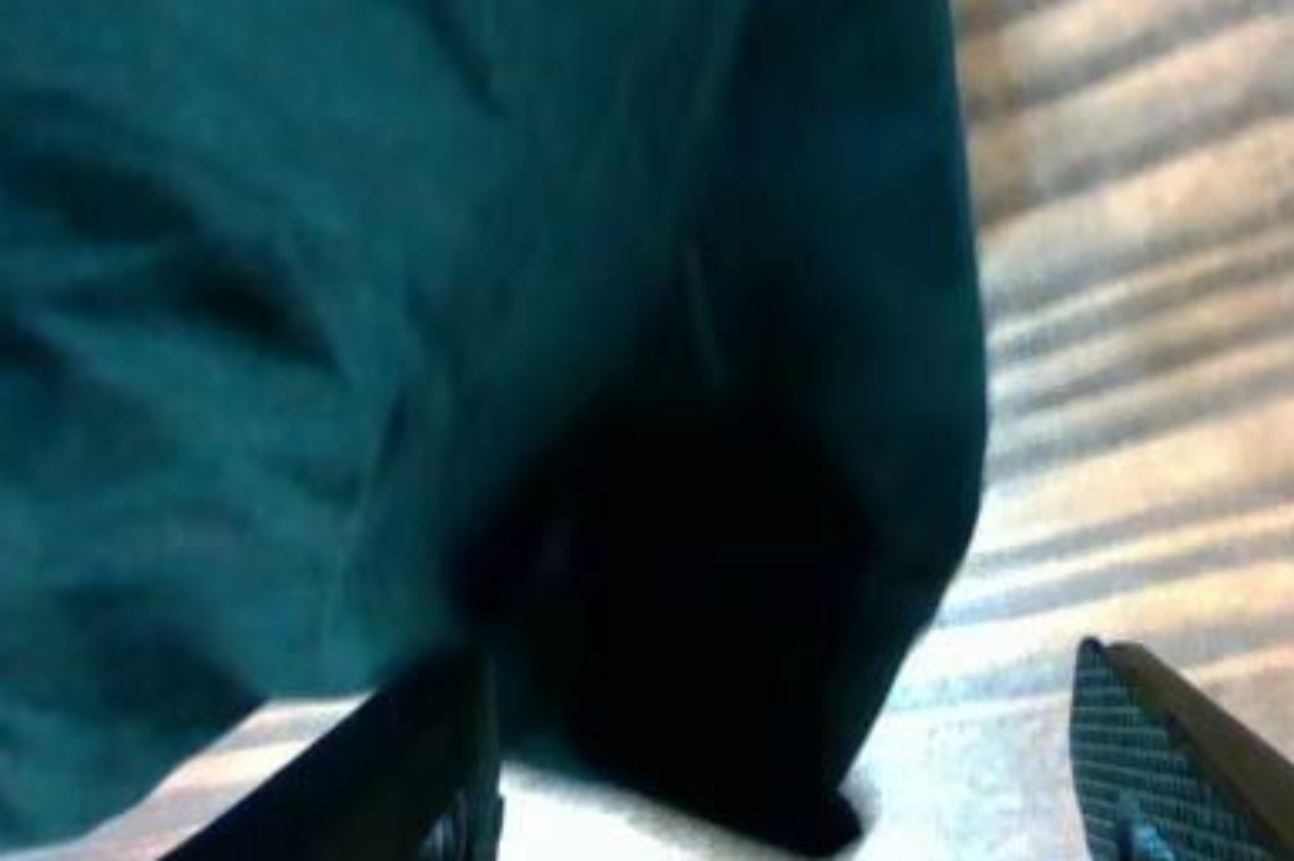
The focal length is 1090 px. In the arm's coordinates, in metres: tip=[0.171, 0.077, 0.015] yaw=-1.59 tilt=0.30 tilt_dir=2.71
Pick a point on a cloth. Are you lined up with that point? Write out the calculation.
Cloth: pixel (357, 135)
Spot straight below the gripper: (839, 474)
Offset right in the image ≈ -0.045 m
Offset up in the image ≈ 0.036 m
Image right, in the arm's axes = (cos(yaw), sin(yaw)) = (cos(-1.59), sin(-1.59)) = (-0.019, -1.000)
Image up, in the arm's axes = (-sin(yaw), cos(yaw)) = (1.000, -0.019)
Move = offset right * image right + offset up * image up = -0.045 * (-0.019, -1.000) + 0.036 * (1.000, -0.019) = (0.037, 0.044) m
New position = tip + move = (0.171, 0.077) + (0.037, 0.044) = (0.208, 0.121) m
Length of the move = sqrt(0.037^2 + 0.044^2) = 0.057 m
Lined up (within 0.02 m)? 0.057 >= 0.02, so no
